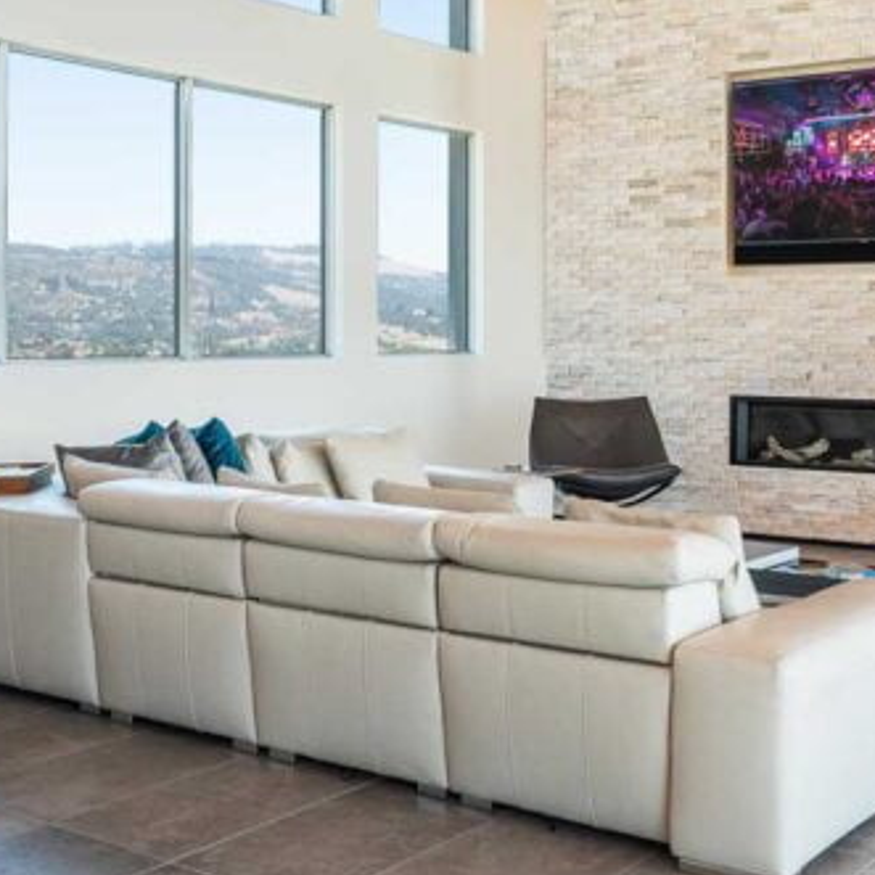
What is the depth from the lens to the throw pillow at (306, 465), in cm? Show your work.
Edges: (275, 441), (334, 491)
True span across the line of sight ~ 34.4 cm
Apparent span = sqrt((334 - 275)**2 + (491 - 441)**2) = 77 px
Focal length ~ 1410 px
Depth = focal length * true span / apparent span = 1410 * 34.4 / 77 = 629.9 cm
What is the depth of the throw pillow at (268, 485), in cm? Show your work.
Edges: (216, 476), (334, 494)
True span across the line of sight ~ 39.5 cm
Apparent span = sqrt((334 - 216)**2 + (494 - 476)**2) = 119 px
Depth = focal length * true span / apparent span = 1410 * 39.5 / 119 = 468.0 cm
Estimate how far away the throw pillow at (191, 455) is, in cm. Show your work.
Edges: (174, 420), (208, 484)
True span across the line of sight ~ 28.6 cm
Apparent span = sqrt((208 - 174)**2 + (484 - 420)**2) = 72 px
Depth = focal length * true span / apparent span = 1410 * 28.6 / 72 = 560.1 cm
